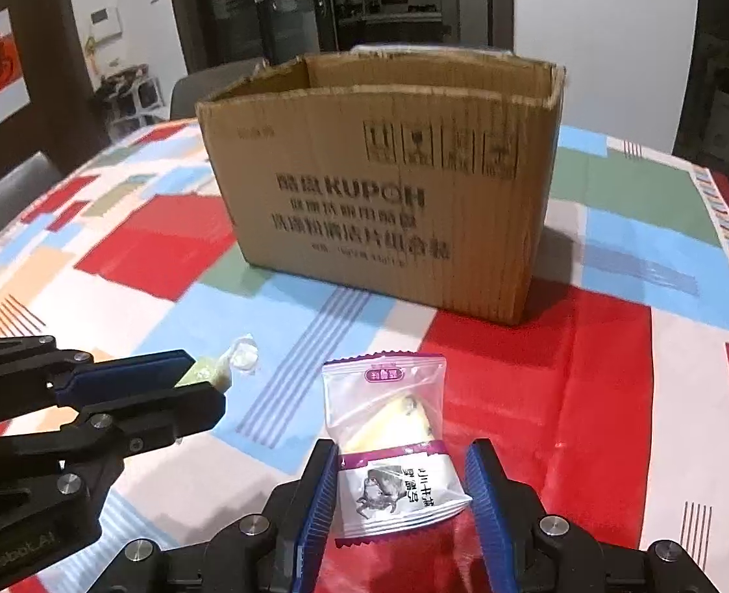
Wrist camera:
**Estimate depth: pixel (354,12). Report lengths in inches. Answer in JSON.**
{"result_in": 124}

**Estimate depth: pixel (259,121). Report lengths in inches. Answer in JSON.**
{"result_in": 9}

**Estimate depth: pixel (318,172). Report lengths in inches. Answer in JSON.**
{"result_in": 9}

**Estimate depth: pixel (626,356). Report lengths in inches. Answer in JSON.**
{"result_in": 9}

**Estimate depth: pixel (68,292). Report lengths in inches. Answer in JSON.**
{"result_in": 15}

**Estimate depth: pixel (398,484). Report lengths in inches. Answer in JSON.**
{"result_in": 4}

